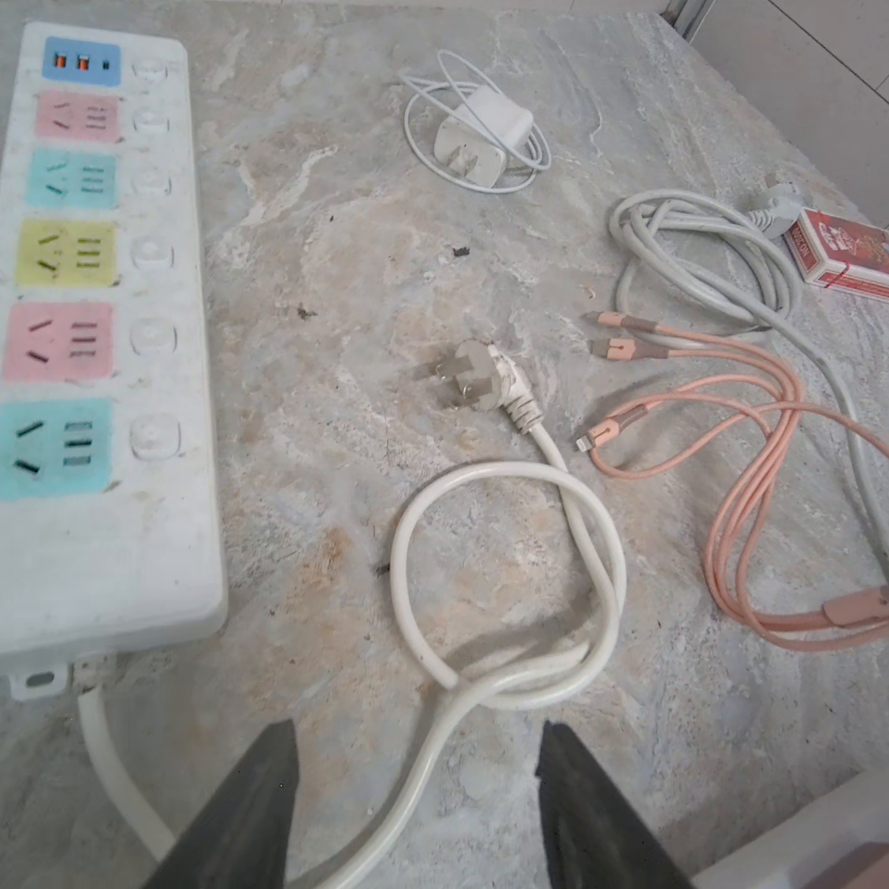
1. With pixel columns counted from the left edge, is the long power strip's column minus the centre column negative or positive?
Negative
2. If the long power strip drifted to the left in the image and the white plug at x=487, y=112 didn't move, would the two get closer horizontally?
No
3. Hand placement for shoving the white plug away from the gripper: right or left side of it, from the camera's view?
Left
4. Suppose a cable pulls the long power strip and the white plug toward the lens at the same speed. Does the white plug arrive first?
No
5. At a constant speed, which of the white plug or the long power strip would the camera reach sooner if heading straight for it?
The long power strip
